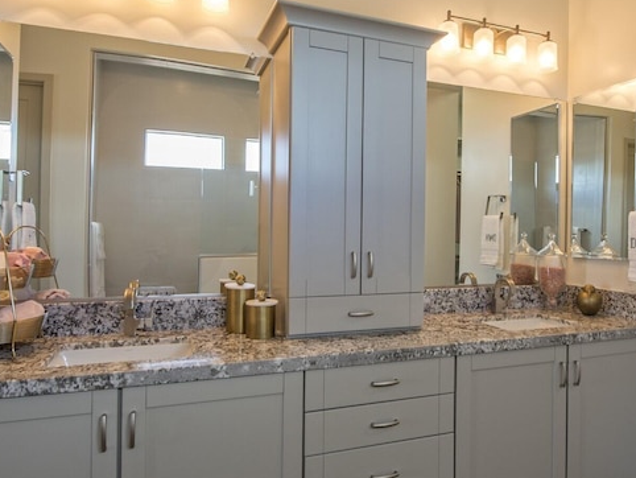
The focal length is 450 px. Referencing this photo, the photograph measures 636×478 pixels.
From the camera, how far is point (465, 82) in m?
2.44

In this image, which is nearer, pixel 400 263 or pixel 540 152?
pixel 400 263

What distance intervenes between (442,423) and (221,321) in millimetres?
973

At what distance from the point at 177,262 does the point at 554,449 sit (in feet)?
5.81

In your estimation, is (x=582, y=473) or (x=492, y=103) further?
(x=492, y=103)

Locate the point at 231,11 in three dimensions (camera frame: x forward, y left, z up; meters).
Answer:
(1.97, 0.38, 1.01)

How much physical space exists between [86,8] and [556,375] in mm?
2453

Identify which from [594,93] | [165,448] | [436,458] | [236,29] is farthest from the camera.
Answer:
[594,93]

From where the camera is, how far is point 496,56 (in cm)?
250

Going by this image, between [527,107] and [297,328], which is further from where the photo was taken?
[527,107]

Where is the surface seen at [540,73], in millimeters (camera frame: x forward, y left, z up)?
(2608, -1305, 972)

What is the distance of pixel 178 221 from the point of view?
1888 mm

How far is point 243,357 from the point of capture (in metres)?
1.47

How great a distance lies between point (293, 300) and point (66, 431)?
819 millimetres

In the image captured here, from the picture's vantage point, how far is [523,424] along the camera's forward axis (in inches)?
71.9

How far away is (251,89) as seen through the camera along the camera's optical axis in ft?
6.51

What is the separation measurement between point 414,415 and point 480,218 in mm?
1221

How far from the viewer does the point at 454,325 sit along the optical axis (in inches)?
81.0

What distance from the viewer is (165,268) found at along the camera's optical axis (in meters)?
1.87

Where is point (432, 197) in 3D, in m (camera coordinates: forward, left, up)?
(2.30, -0.59, 0.22)

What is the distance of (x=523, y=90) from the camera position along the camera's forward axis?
258 centimetres

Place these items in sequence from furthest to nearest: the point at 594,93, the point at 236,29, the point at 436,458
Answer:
1. the point at 594,93
2. the point at 236,29
3. the point at 436,458

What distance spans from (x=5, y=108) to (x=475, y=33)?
225cm
